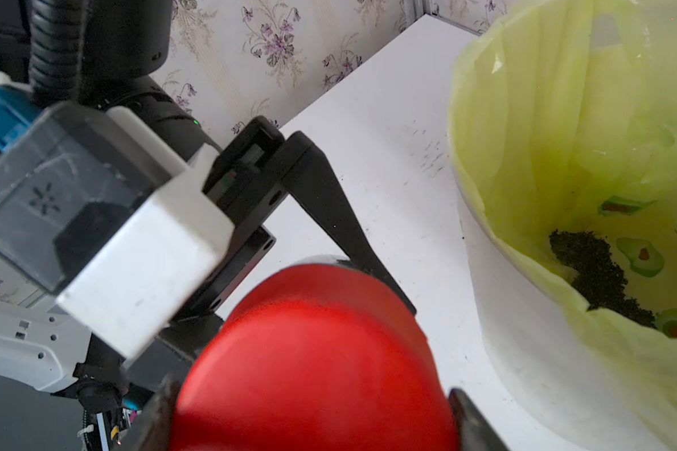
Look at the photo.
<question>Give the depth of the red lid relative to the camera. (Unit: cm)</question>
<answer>7.8 cm</answer>
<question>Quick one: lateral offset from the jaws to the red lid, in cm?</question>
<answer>left by 0.1 cm</answer>
